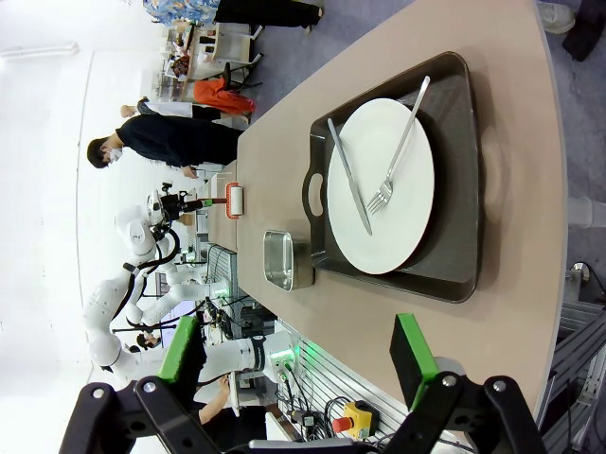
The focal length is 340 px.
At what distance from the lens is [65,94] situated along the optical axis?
3575 millimetres

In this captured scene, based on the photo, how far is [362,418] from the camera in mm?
738

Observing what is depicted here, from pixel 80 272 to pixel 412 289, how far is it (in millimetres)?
4597

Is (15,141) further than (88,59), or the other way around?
(88,59)

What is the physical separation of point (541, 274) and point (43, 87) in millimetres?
5298

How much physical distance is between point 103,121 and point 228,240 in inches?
120.20

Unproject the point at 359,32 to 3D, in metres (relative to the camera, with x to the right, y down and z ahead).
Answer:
(0.369, -1.337, 2.000)

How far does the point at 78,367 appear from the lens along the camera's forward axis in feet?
12.172

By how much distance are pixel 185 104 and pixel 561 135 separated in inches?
203.68

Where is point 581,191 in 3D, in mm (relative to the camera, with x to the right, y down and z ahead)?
(1021, -153, 961)

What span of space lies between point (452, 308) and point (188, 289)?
2069mm

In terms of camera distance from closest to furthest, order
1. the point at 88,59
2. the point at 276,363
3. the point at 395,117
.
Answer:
the point at 395,117 < the point at 276,363 < the point at 88,59

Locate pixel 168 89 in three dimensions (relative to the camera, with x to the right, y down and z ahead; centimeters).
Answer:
(-196.2, -207.8, 439.7)

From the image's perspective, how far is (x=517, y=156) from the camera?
303 mm

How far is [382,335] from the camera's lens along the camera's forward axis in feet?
1.695

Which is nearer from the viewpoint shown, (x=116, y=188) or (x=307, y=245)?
(x=307, y=245)

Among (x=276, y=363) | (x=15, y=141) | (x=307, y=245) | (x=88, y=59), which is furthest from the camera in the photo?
(x=88, y=59)

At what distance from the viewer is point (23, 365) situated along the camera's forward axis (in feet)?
10.807

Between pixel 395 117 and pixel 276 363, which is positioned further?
pixel 276 363

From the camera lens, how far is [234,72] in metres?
4.309

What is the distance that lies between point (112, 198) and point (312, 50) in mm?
3136

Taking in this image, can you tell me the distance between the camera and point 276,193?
92.5cm

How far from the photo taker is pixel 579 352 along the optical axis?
691 mm
